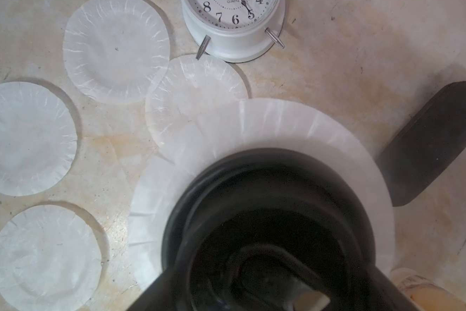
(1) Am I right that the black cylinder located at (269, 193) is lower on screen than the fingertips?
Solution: No.
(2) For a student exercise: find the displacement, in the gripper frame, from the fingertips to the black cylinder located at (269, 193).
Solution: 1 mm right, 38 mm up and 7 mm forward.
